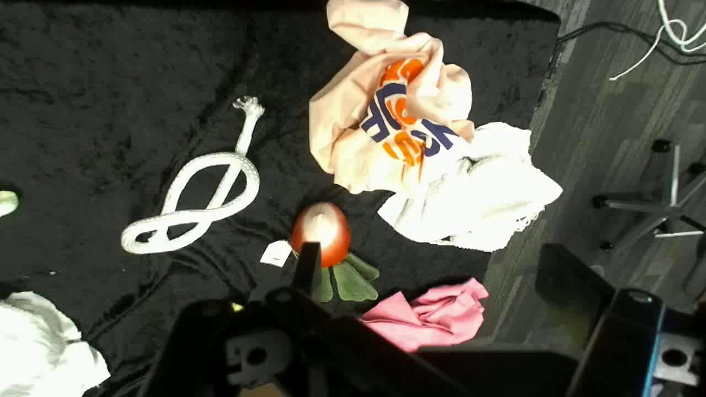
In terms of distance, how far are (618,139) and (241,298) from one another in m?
1.74

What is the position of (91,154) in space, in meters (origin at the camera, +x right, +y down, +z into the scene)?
(-0.280, -0.049, 0.432)

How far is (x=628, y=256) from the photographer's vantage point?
2.09 metres

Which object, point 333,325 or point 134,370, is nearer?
point 333,325

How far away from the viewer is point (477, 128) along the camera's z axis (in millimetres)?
546

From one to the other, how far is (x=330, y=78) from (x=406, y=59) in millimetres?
90

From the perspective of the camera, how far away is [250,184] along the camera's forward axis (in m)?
0.45

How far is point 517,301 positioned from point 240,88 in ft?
6.60

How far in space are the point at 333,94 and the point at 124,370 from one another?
0.49m

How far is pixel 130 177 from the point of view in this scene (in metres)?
0.46

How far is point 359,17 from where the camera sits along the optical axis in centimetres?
40.8

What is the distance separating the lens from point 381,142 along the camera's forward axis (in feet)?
1.41

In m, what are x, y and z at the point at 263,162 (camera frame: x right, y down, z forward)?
(-0.110, -0.047, 0.491)

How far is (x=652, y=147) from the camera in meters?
1.78

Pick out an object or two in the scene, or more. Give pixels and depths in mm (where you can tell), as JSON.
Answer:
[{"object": "pink cloth", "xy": [436, 316], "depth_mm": 677}, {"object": "peach cloth", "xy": [386, 110], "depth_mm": 418}, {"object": "red-and-white onion-shaped toy", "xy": [320, 226], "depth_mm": 486}, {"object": "white cloth", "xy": [480, 193], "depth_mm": 540}, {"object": "white rope", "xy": [220, 204]}]

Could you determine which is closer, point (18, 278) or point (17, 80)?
point (17, 80)

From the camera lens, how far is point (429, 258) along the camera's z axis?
0.66 metres

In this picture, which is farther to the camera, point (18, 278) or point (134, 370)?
point (134, 370)
